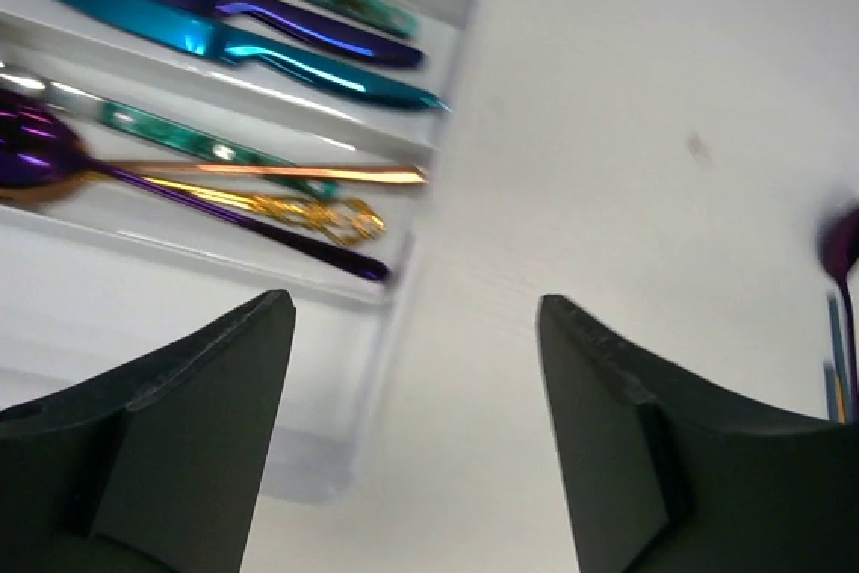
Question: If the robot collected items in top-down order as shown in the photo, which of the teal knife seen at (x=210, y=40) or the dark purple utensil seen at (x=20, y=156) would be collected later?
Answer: the dark purple utensil

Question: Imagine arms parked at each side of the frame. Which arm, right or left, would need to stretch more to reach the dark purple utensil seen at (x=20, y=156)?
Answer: right

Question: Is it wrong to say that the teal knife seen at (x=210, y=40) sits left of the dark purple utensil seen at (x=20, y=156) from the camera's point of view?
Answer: yes

